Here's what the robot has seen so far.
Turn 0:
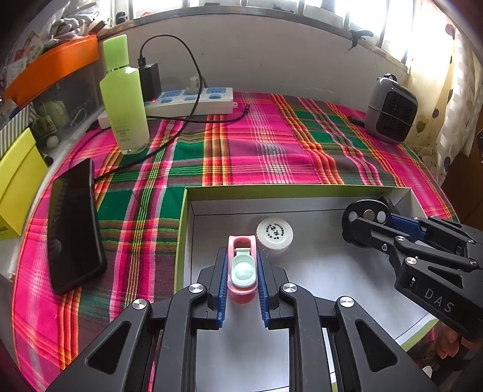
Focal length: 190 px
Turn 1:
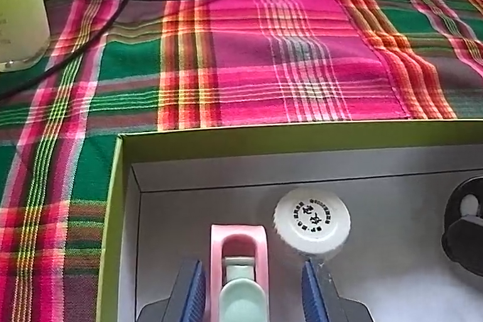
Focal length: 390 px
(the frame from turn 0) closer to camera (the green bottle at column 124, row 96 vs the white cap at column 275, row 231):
The white cap.
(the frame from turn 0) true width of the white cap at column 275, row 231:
3 cm.
